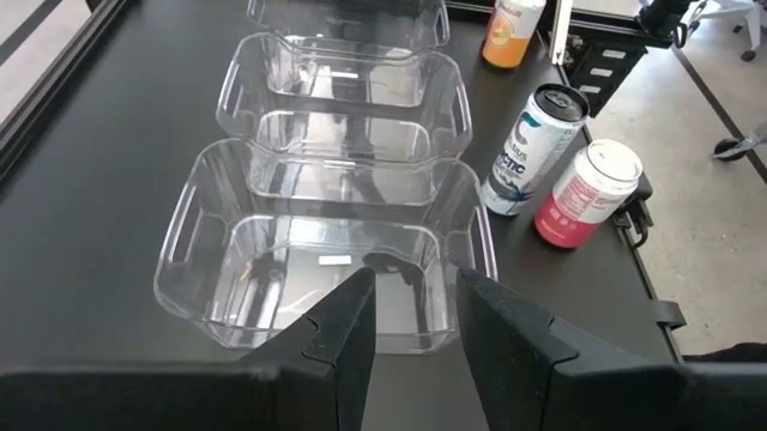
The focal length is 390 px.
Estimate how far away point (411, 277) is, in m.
0.41
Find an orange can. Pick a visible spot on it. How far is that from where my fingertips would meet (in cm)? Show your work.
Where the fingertips would meet: at (422, 287), depth ≈ 11.0 cm
Orange can: at (515, 17), depth ≈ 58.8 cm
Forward = object depth - fingertip depth = 58.8 - 11.0 = 47.8 cm
Right of the fingertips ≈ 18.7 cm
Down from the fingertips ≈ -32.8 cm
Straight-line distance = √(forward² + right² + down²) = √(47.8² + 18.7² + (-32.8)²) = 60.9 cm
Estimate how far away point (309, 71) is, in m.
0.57
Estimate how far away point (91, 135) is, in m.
0.45
